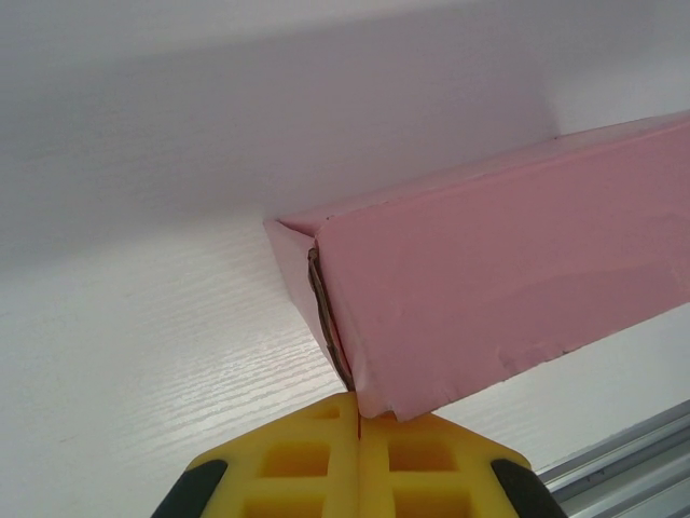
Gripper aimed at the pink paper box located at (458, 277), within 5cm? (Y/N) Y.
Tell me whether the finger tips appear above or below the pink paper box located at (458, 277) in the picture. Below.
